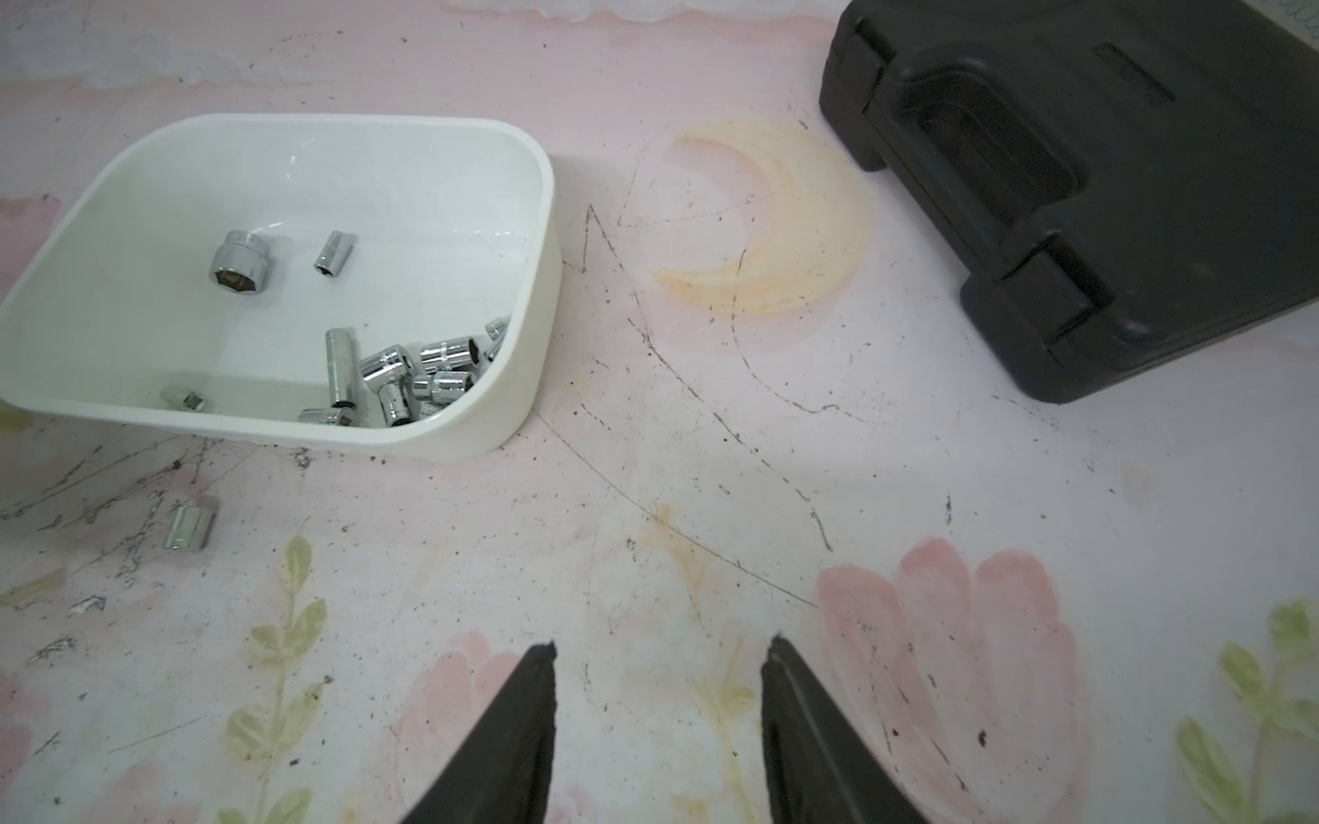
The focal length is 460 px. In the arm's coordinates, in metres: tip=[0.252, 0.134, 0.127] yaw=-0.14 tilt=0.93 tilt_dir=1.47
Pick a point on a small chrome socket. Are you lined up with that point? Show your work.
Small chrome socket: at (240, 264)
Going straight down, the gripper lands at: (668, 661)
Error right in the image ≈ -0.252 m
Error up in the image ≈ 0.194 m
Image right, in the arm's axes = (cos(yaw), sin(yaw)) = (cos(-0.14), sin(-0.14)) = (0.990, -0.140)
Image up, in the arm's axes = (-sin(yaw), cos(yaw)) = (0.140, 0.990)
Move = error right × image right + error up × image up = -0.252 × (0.990, -0.140) + 0.194 × (0.140, 0.990) = (-0.222, 0.227) m
New position = tip + move = (0.252, 0.134) + (-0.222, 0.227) = (0.030, 0.361) m
Length of the move = √((-0.222)² + 0.227²) = 0.318 m
Lined up (within 0.02 m)? 0.318 ≥ 0.02, so no
